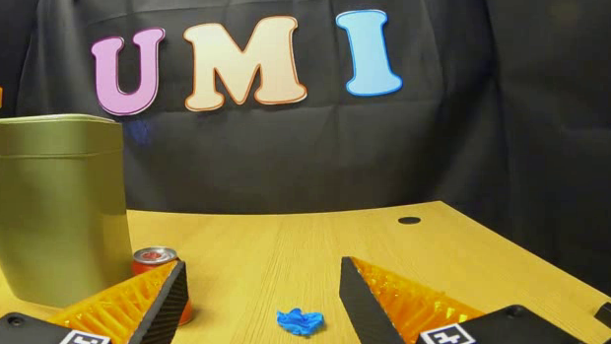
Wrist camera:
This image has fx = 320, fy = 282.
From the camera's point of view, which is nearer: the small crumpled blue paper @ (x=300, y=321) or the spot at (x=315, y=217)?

the small crumpled blue paper @ (x=300, y=321)

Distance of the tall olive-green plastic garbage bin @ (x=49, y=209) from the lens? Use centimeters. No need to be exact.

27 cm

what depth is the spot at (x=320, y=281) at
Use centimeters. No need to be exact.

48 cm

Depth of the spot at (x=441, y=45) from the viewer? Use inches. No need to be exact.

33 in

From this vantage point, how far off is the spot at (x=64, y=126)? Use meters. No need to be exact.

0.27 m

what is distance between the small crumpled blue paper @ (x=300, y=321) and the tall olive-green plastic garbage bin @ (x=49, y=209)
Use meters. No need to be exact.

0.32 m

